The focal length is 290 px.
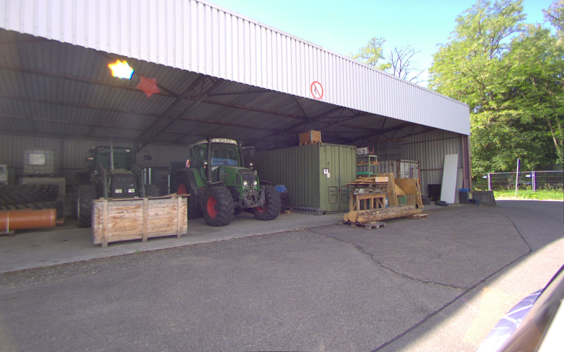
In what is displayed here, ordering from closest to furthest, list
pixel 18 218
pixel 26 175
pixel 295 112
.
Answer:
pixel 18 218 → pixel 26 175 → pixel 295 112

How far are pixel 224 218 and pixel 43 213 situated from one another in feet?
16.4

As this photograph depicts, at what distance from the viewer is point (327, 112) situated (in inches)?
624

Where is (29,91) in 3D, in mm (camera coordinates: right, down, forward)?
(-9504, -2977, 11136)

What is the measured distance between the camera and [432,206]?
14.3 meters

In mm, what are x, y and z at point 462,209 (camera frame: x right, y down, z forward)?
(8425, 1622, 13334)

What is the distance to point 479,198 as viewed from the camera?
16.1 m

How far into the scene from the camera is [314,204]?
12156mm

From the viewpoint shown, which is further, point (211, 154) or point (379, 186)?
point (379, 186)

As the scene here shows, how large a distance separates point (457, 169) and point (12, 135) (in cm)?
2501

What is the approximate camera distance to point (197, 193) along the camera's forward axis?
10.4 metres

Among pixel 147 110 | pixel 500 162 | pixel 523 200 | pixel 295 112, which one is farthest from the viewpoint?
pixel 500 162

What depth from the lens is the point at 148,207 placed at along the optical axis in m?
6.83

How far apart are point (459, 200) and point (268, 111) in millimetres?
11961

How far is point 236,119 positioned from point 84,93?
736 cm

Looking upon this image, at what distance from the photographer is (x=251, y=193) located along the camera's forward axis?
31.2ft

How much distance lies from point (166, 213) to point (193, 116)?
9.51 meters

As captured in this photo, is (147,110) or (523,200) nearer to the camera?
(147,110)

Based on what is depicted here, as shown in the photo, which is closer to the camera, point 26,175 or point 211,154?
point 211,154

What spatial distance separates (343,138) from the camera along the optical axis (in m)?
23.4

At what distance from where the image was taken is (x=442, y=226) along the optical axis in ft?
28.1

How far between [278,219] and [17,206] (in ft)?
26.3

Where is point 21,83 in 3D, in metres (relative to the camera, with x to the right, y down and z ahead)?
(-9.27, -3.09, 10.52)
